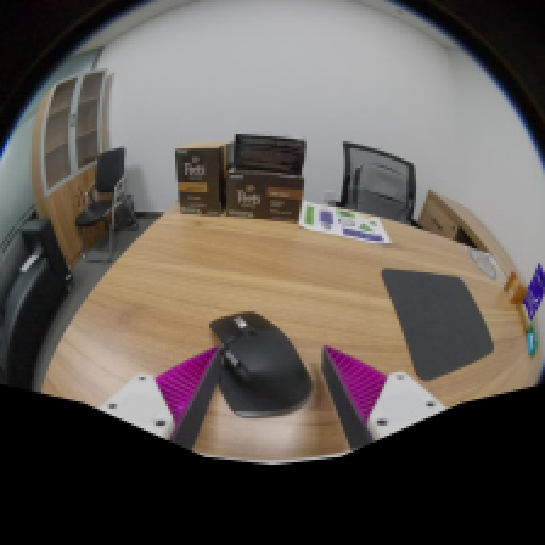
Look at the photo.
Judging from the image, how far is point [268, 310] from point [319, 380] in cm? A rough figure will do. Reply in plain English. It comes to 10 centimetres.
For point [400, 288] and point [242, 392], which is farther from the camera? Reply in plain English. The farther one is point [400, 288].
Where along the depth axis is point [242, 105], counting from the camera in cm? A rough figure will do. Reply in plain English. It's roughly 119 centimetres from the lens.
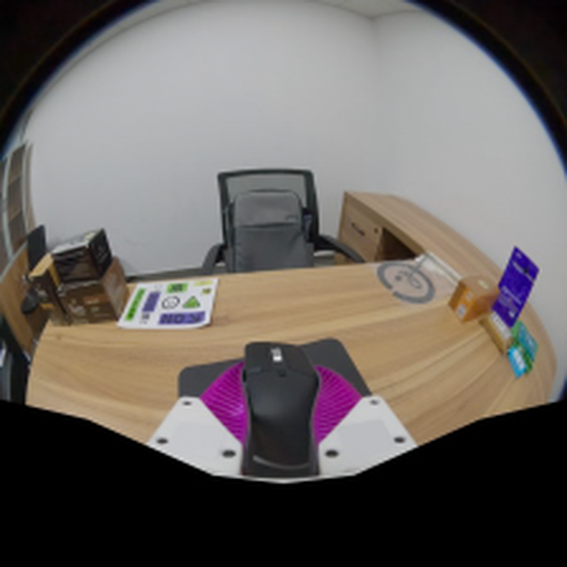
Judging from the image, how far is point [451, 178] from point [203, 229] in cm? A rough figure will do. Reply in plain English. It comes to 167 centimetres.
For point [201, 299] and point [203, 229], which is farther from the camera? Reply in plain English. The farther one is point [203, 229].
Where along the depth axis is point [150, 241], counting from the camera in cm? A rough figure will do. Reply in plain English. It's roughly 147 centimetres from the lens.
